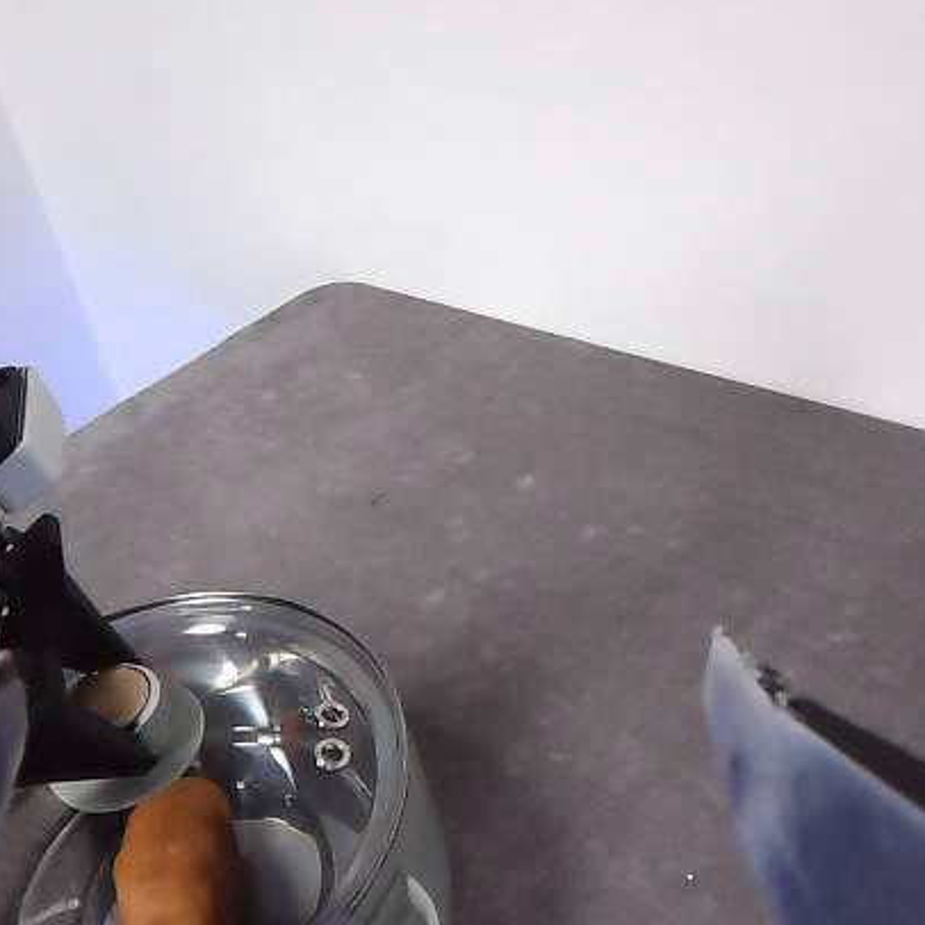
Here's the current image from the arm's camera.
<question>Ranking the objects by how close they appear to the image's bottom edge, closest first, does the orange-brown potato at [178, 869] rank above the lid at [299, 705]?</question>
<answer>Yes.</answer>
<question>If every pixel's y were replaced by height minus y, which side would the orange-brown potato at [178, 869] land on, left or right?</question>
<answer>Left.</answer>
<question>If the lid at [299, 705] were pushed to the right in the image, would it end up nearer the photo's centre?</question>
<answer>Yes.</answer>
